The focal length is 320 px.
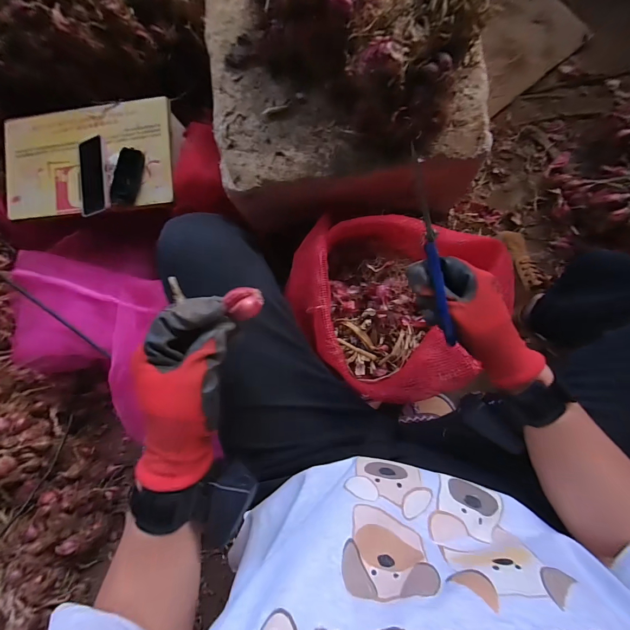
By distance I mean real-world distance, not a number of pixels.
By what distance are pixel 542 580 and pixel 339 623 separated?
13.3cm

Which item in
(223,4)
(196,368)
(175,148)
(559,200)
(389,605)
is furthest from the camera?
(559,200)

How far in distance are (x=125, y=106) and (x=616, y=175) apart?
114.8 centimetres

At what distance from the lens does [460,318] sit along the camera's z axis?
12.61 inches

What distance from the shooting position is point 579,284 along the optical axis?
555mm

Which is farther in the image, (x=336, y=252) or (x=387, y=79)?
(x=336, y=252)

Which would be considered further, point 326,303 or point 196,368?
point 326,303

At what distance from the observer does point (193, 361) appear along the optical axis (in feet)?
0.834

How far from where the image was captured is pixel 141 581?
269mm

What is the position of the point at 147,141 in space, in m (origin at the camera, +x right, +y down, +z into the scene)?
(-0.376, -0.390, 0.718)

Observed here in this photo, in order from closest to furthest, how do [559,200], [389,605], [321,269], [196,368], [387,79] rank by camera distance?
[389,605] → [196,368] → [387,79] → [321,269] → [559,200]

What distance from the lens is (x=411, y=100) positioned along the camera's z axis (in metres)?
0.419

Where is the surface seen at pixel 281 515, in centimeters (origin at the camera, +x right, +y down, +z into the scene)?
(-3.3, 19.5, 31.0)

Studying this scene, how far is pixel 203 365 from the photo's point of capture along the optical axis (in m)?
0.255

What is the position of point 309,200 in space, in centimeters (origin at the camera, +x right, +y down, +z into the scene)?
(-0.9, -20.5, 57.1)

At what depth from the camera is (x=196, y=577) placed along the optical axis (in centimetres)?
28.4

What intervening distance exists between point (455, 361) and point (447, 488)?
0.644 ft

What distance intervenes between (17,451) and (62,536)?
0.235 m

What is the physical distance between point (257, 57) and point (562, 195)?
30.35 inches

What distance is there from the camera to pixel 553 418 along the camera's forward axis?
307mm

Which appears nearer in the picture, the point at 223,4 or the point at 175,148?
the point at 223,4

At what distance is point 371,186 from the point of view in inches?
20.74

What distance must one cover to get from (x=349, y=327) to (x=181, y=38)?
82.1 cm
